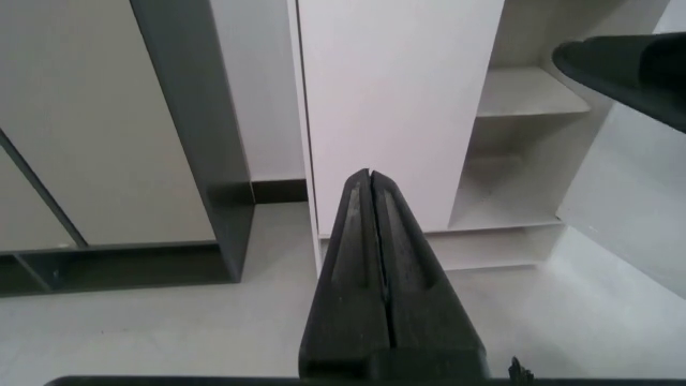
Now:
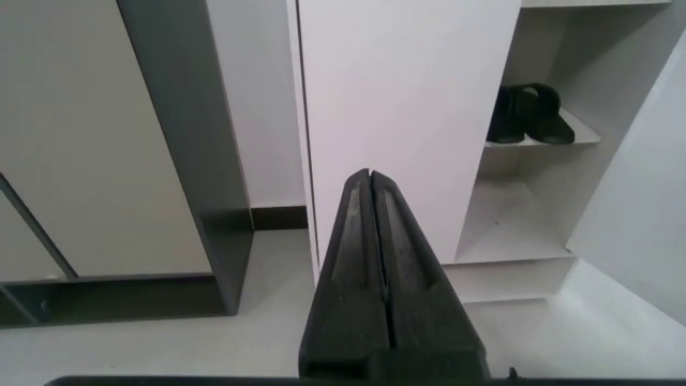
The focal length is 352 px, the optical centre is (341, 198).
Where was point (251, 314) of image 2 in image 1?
[254, 282]
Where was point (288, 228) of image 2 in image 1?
[288, 201]
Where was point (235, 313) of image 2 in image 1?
[238, 281]
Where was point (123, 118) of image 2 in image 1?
[128, 88]
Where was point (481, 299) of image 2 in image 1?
[473, 266]
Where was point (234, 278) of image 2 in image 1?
[237, 247]
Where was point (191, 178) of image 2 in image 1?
[194, 148]
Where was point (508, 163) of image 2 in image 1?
[502, 135]
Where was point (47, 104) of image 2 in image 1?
[55, 75]
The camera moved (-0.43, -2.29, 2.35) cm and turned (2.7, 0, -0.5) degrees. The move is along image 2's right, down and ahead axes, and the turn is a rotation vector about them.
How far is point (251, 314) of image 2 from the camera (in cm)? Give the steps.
Match in image 1: (254, 282)
Lens distortion: small
Without the rotation = (254, 282) rotated by (-2.7, 0, 0.5) degrees = (252, 299)
Parallax in y = 299 - 314 = -15 px
Pixels from centre = 299 - 198 = 101 px
Depth = (focal length * move down - pixels from centre * move ahead) / parallax = (352 * (-2.29) - 101 * 2.35) / (-15) = (-806.08 - 237.35) / (-15) = -1043.43 / (-15) = 69.6 cm
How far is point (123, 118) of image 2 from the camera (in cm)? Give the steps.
Match in image 1: (128, 88)
Lens distortion: small
Without the rotation = (128, 88) rotated by (-2.7, 0, 0.5) degrees = (132, 104)
Parallax in y = 104 - 118 = -14 px
Pixels from centre = 104 - 198 = -94 px
Depth = (focal length * move down - pixels from centre * move ahead) / parallax = (352 * (-2.29) - (-94) * 2.35) / (-14) = (-806.08 - (-220.9)) / (-14) = -585.18 / (-14) = 41.8 cm
